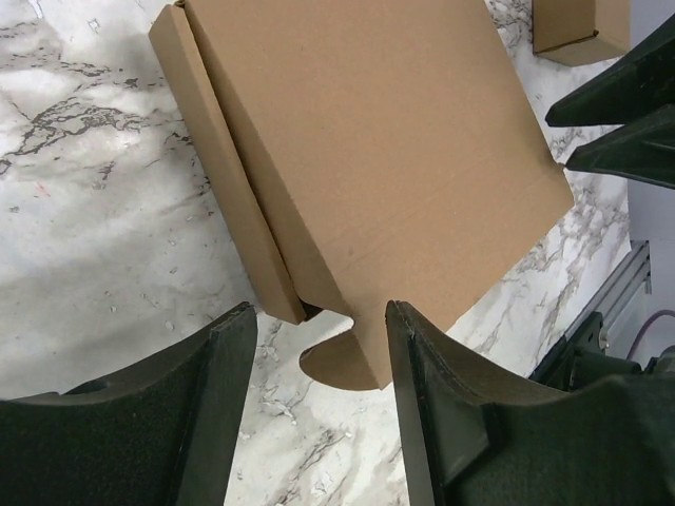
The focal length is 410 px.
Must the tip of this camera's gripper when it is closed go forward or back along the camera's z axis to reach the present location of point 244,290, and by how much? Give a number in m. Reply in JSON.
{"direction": "forward", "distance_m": 0.050}

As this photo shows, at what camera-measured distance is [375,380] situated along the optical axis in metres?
0.159

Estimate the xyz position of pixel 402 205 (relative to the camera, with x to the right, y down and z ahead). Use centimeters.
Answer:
(2.7, -2.3, 18.1)

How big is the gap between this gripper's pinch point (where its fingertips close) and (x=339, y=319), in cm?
9.3

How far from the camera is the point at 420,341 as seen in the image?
102 mm

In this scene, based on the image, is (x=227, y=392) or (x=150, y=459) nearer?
(x=150, y=459)

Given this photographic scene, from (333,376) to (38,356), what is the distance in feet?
0.353

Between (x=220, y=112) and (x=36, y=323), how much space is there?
101 mm

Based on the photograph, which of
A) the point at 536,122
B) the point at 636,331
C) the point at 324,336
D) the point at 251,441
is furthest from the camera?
the point at 636,331

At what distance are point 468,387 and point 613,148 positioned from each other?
221 mm

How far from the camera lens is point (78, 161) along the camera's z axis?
15.1 centimetres

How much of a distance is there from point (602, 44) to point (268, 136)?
0.354m

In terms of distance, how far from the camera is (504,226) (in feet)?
0.723

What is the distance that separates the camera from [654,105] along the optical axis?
25.7 centimetres

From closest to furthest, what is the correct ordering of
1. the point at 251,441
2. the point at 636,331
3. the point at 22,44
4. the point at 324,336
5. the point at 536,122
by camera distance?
the point at 22,44 → the point at 251,441 → the point at 324,336 → the point at 536,122 → the point at 636,331

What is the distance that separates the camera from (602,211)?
0.520 m

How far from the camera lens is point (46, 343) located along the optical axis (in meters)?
0.148

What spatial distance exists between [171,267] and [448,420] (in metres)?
0.142

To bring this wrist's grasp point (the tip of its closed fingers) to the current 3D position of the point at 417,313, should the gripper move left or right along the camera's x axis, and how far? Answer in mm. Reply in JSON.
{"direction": "right", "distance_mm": 30}

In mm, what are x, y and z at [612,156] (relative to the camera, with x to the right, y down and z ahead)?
(155, -58, 234)

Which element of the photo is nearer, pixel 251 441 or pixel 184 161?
pixel 184 161

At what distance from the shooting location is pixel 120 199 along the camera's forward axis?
6.33 inches

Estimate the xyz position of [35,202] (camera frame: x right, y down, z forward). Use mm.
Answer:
(-107, -19, 143)

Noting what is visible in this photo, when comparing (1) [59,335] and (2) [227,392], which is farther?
(1) [59,335]

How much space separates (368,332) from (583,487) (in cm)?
12.3

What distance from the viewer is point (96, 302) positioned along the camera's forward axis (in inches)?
6.21

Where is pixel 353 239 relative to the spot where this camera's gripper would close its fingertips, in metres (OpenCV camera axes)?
(0.012, -0.026, 0.014)
